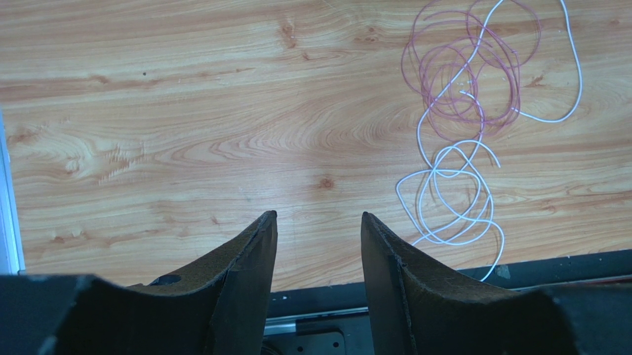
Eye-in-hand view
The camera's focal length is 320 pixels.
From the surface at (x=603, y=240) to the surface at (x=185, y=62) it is 51.7 centimeters.
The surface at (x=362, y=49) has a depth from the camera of 35.4 centimeters.
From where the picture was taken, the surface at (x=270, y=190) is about 35.8 centimeters away.
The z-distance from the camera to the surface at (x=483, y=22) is 35.5 centimeters.
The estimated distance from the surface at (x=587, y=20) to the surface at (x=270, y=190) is 40.4 centimeters.
